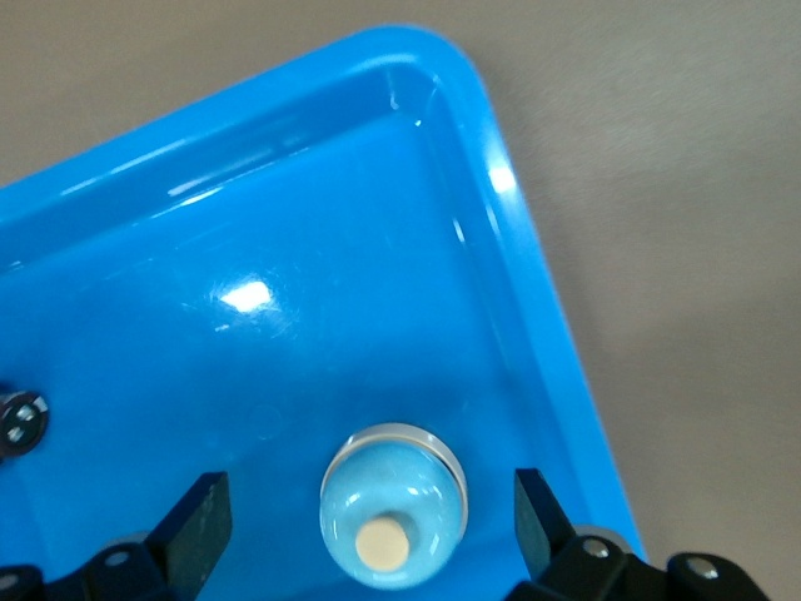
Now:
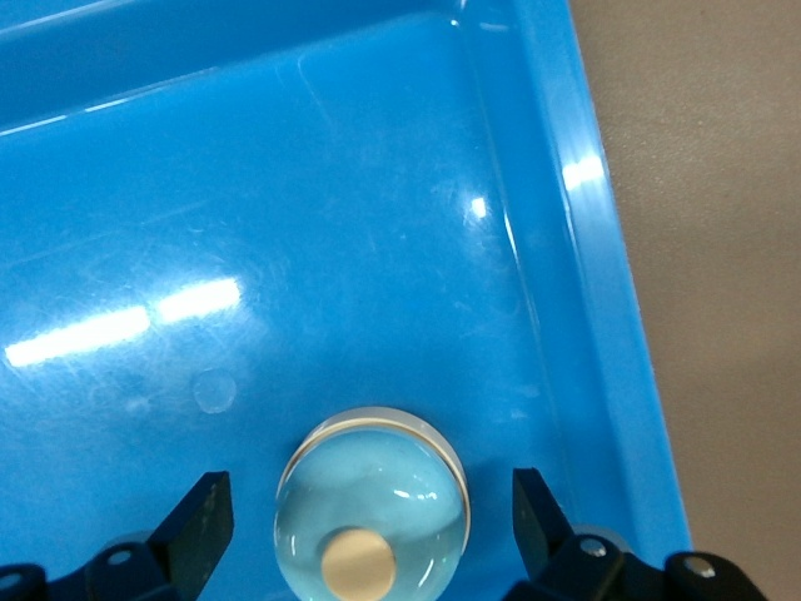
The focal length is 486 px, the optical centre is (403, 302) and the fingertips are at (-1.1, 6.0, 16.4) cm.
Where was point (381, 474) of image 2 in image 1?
[395, 476]
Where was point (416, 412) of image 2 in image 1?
[421, 425]
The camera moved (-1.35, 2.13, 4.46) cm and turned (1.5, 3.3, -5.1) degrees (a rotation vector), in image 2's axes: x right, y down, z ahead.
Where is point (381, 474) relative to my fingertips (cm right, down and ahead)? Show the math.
In image 1: (395, 476)
Lens distortion: small
With the camera's turn undone = (395, 476) rotated by (-1.5, -3.3, 5.1) degrees = (351, 488)
Disparity in x = 351 - 381 = -30 px
Pixels from centre = 351 - 403 = -52 px
Depth = (focal length * move right - pixels from centre * move ahead) / disparity = (486 * (-1.35) - (-52) * 4.46) / (-30) = (-656.1 - (-231.92)) / (-30) = -424.18 / (-30) = 14.1 cm
Right of the camera = (x - centre x) * depth / focal length = (381 - 403) * 14.1 / 486 = -0.6 cm
Down from the camera = (y - centre y) * depth / focal length = (474 - 302) * 14.1 / 486 = 5.0 cm
From the fingertips = (right, down, depth) - fingertips = (-0.6, 5.0, 14.1) - (-1.1, 6.0, 16.4) = (0.5, -1.0, -2.3) cm
Would closing now pinch that exact spot? maybe
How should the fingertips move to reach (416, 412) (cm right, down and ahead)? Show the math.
In image 1: (421, 425)
Lens distortion: small
With the camera's turn undone = (421, 425) rotated by (-1.5, -3.3, 5.1) degrees = (381, 439)
Disparity in x = 381 - 416 = -35 px
Pixels from centre = 381 - 403 = -22 px
Depth = (focal length * move right - pixels from centre * move ahead) / disparity = (486 * (-1.35) - (-22) * 4.46) / (-35) = (-656.1 - (-98.12)) / (-35) = -557.98 / (-35) = 15.9 cm
Right of the camera = (x - centre x) * depth / focal length = (416 - 403) * 15.9 / 486 = 0.4 cm
Down from the camera = (y - centre y) * depth / focal length = (412 - 302) * 15.9 / 486 = 3.6 cm
From the fingertips = (right, down, depth) - fingertips = (0.4, 3.6, 15.9) - (-1.1, 6.0, 16.4) = (1.5, -2.4, -0.5) cm
Would closing now pinch that exact spot? no
